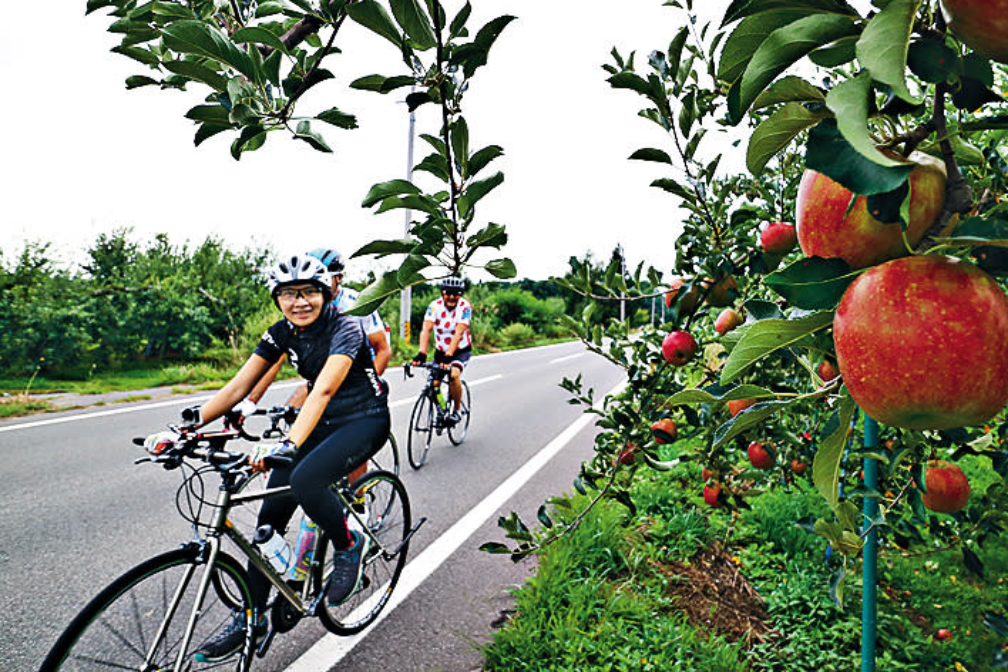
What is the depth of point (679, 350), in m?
1.687
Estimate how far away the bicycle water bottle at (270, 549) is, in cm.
253.9
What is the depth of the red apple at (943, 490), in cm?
143.2
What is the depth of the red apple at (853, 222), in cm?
60.7
